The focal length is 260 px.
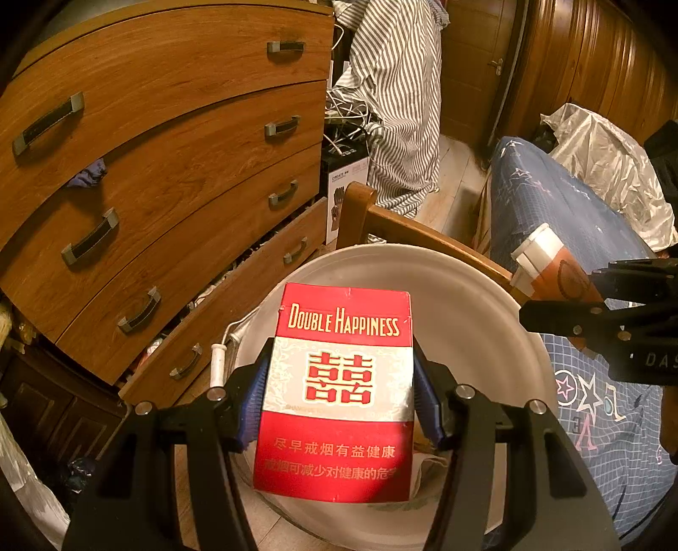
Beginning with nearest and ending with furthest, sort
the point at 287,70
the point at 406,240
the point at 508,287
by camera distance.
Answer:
the point at 508,287
the point at 406,240
the point at 287,70

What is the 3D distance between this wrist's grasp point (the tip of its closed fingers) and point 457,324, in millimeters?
167

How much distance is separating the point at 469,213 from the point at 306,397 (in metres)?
1.453

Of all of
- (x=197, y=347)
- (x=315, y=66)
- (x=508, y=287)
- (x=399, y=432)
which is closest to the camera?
(x=399, y=432)

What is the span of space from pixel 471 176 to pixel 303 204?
57.52 inches

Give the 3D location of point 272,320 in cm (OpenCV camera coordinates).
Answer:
(-4.7, 2.6, 17.5)

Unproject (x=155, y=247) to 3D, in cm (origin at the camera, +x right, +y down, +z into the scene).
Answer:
(-31.7, -5.9, 36.1)

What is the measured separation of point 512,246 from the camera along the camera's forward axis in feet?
1.293

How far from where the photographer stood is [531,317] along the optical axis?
0.111 metres

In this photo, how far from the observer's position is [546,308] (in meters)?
0.100

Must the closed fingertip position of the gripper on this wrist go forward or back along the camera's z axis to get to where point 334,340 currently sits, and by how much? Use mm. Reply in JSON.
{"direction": "back", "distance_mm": 32}

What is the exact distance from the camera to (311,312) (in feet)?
0.343

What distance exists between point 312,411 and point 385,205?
1.081 metres

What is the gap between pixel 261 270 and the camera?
0.670 m

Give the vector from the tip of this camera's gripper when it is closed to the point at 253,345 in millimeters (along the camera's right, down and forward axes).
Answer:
(-56, 5, 27)

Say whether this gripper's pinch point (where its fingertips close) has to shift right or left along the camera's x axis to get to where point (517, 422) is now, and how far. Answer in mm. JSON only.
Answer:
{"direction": "right", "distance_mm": 55}

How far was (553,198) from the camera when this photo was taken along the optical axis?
0.467 meters

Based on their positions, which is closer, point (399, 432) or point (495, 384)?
point (399, 432)

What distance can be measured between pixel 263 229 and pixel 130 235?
0.356m

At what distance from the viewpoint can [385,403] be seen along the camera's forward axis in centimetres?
8.4

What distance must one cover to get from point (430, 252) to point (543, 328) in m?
0.136

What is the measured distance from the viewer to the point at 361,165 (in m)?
0.847

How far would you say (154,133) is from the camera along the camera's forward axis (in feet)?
0.834

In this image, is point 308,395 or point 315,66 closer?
point 308,395

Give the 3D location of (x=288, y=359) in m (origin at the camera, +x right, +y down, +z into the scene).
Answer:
(-0.019, 0.029, 0.093)

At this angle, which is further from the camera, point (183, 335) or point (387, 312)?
point (183, 335)

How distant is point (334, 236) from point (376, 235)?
0.682 metres
